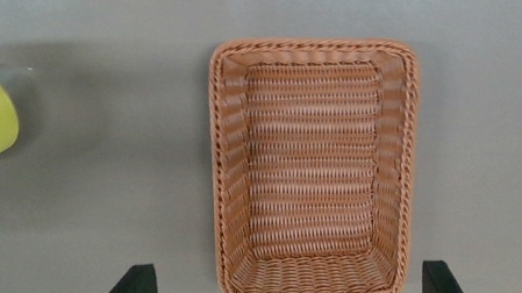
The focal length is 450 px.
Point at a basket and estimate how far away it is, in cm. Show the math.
Pixel: (313, 115)
Edge pixels: (214, 172), (412, 172)
Span in the image = 412 - 214 = 198 px
Physical span ≈ 24.2 cm
Depth = focal length * physical span / span in the image = 450 * 24.2 / 198 = 55.0 cm
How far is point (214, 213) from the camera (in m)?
0.561
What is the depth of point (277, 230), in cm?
62.5
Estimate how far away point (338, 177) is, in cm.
60.9
